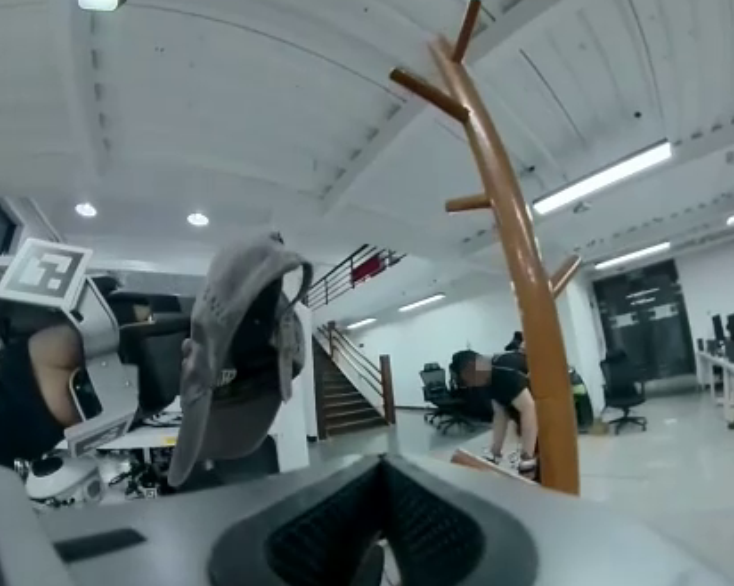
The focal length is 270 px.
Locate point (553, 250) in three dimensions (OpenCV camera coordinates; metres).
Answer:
(2.759, -0.690, 3.501)

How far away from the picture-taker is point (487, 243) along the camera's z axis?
3212mm

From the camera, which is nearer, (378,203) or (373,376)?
(378,203)

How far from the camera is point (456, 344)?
4.535 m

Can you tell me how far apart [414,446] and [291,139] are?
352.9 cm

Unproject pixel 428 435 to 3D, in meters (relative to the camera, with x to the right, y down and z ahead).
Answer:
(0.873, 2.043, 3.474)

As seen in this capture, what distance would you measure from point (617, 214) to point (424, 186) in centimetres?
261.3

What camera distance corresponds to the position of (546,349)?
0.180 meters

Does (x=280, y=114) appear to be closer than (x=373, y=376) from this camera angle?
Yes

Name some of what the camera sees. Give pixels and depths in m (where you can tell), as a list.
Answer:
- bare coat stand (524, 271): 0.201 m
- cap (241, 349)

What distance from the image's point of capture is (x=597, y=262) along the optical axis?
3.367m

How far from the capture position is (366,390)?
468.1cm

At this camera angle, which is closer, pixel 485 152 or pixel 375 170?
pixel 485 152

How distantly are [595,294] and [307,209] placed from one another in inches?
194.69

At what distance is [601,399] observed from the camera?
304.0 centimetres

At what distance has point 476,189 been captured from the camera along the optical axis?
95.53 inches

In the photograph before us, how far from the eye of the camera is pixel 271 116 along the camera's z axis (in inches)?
61.42

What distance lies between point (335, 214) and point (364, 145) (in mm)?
695
